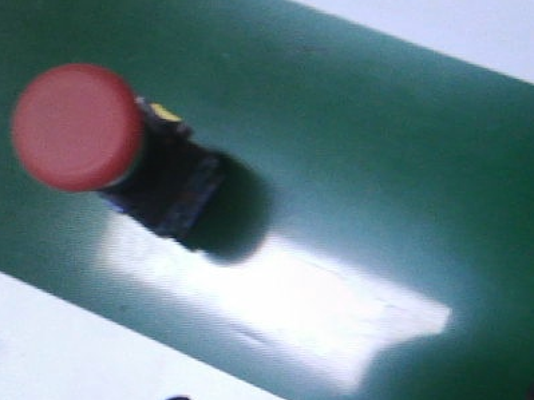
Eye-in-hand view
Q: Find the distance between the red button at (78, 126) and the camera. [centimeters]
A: 17.2
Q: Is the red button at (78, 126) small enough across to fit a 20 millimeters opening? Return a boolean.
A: false
